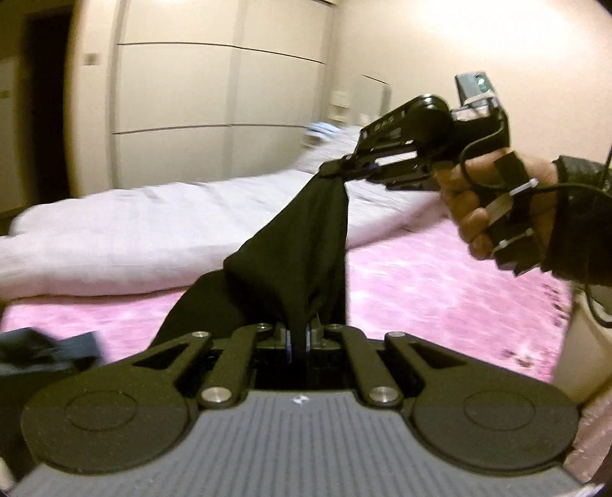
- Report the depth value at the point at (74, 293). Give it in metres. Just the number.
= 0.52
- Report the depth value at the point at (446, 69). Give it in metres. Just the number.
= 1.53
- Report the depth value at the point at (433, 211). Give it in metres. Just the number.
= 1.41
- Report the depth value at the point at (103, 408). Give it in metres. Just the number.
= 0.05
